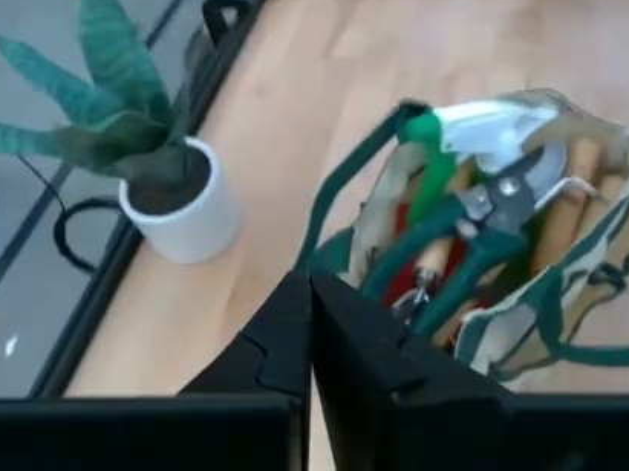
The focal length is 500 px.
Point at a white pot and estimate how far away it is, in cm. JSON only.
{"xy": [189, 234], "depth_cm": 42.1}
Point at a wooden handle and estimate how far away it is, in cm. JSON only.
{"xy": [563, 216], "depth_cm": 26.0}
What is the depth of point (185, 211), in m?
0.404
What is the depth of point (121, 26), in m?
0.358
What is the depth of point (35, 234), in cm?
181.3
